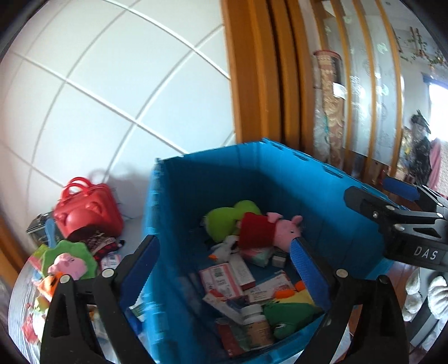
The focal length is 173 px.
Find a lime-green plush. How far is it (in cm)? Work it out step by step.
Position in the image: (224, 221)
Edge pixels: (206, 231), (257, 206)
Apparent span = sqrt((257 - 206)^2 + (231 - 206)^2) = 57 px
Physical span: about 18.9 cm
Depth = focal length * physical span / apparent span = 173 * 18.9 / 57 = 57.4 cm
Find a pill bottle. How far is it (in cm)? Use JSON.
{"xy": [256, 321], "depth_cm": 25.5}
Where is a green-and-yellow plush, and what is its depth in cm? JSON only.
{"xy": [291, 310], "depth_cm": 24.6}
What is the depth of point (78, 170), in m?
0.557
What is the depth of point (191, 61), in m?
0.597
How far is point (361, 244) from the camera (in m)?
0.262
